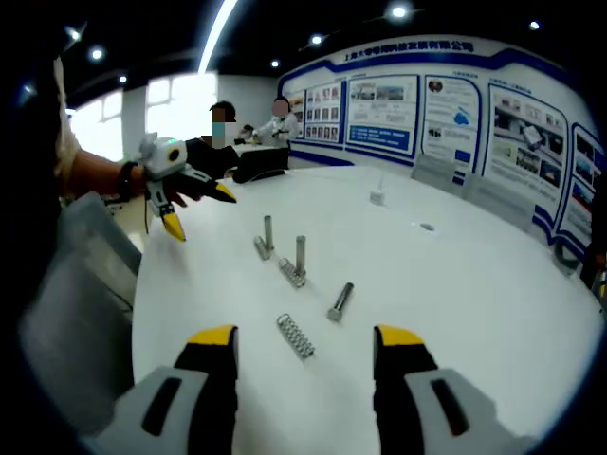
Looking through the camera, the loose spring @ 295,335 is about 185mm away.
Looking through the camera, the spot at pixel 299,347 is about 172mm away.
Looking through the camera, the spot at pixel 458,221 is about 488mm away.
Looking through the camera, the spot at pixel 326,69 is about 2548mm away.
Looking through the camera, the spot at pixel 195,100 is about 3069mm away.
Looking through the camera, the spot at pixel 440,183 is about 1534mm away.
